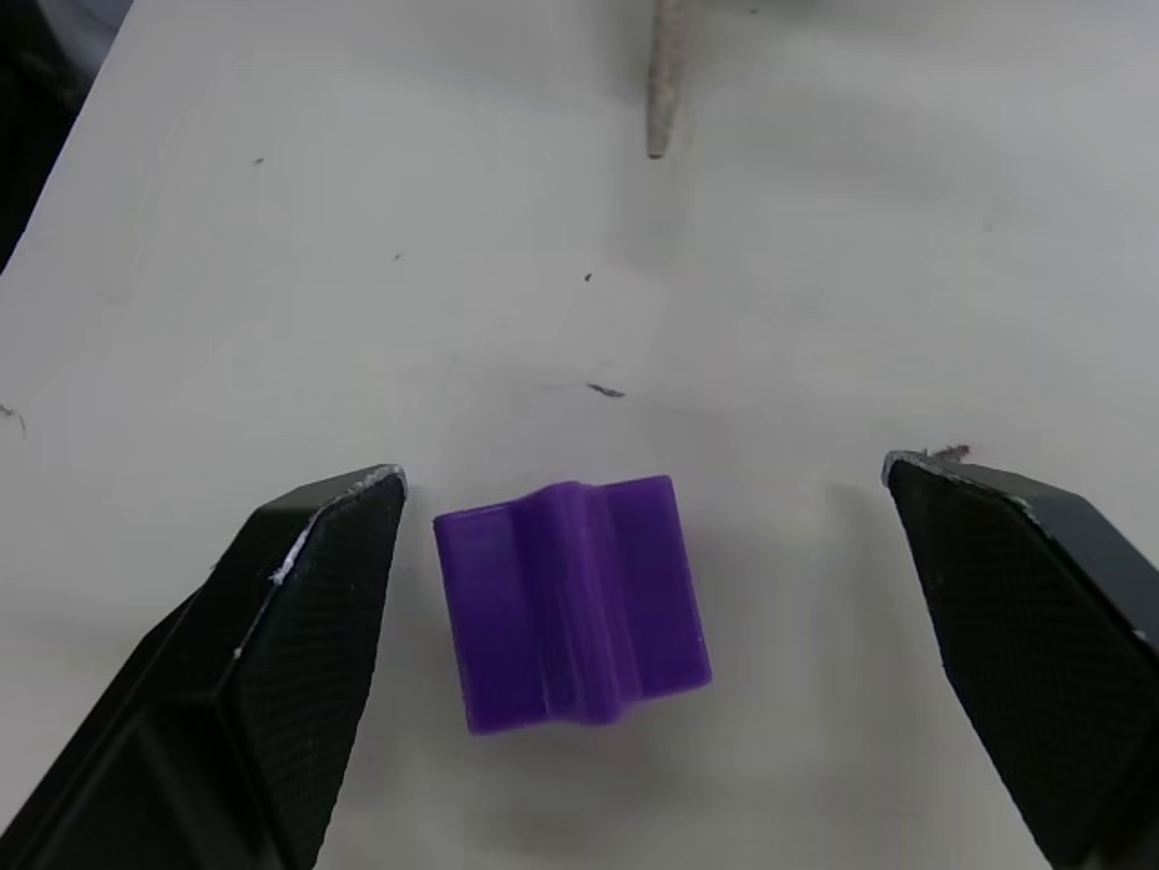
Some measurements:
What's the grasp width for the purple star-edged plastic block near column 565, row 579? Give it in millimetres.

31 millimetres

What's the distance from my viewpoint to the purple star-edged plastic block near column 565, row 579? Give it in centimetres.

8.5 centimetres

